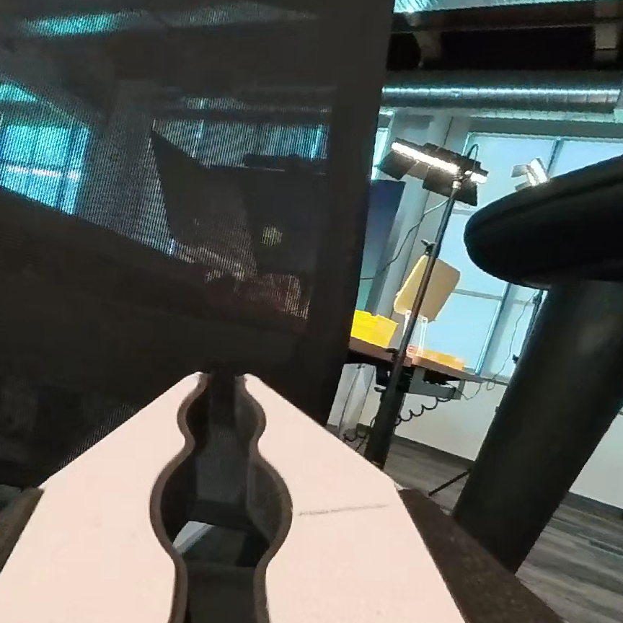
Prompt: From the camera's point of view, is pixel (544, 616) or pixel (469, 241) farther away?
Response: pixel (469, 241)

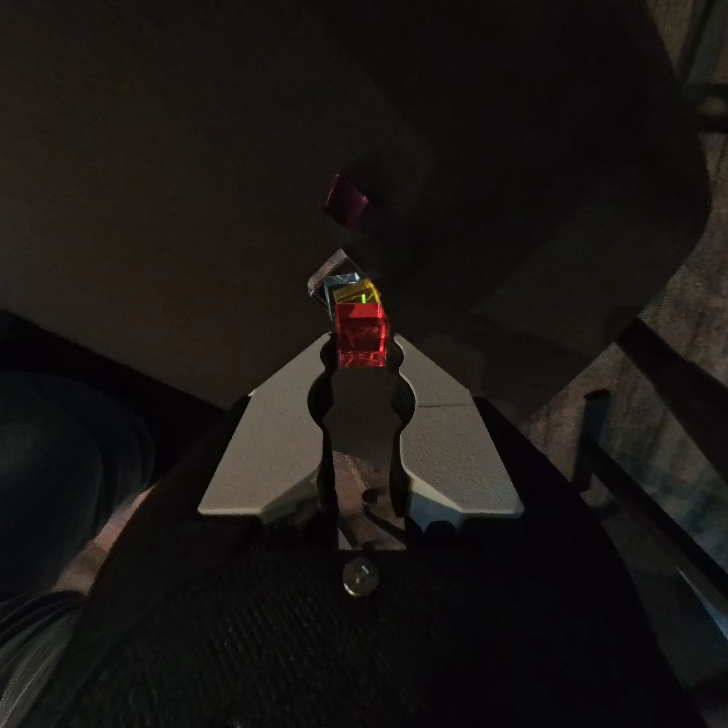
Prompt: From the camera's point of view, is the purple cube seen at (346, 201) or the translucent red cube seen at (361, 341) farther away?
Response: purple cube

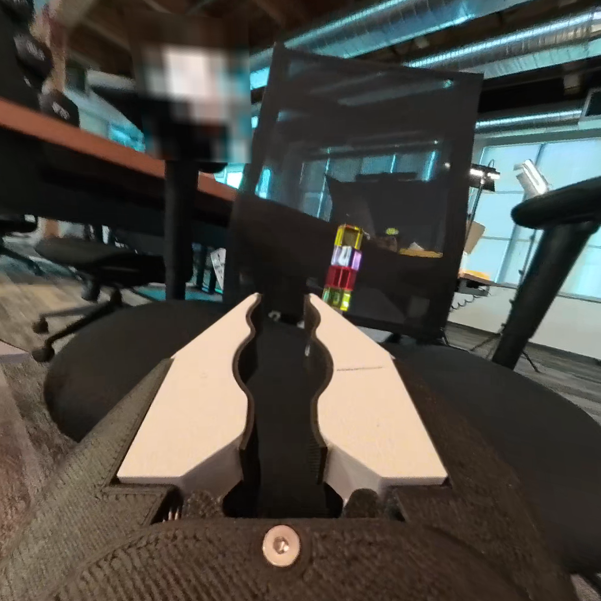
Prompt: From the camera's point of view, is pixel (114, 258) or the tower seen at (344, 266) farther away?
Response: pixel (114, 258)

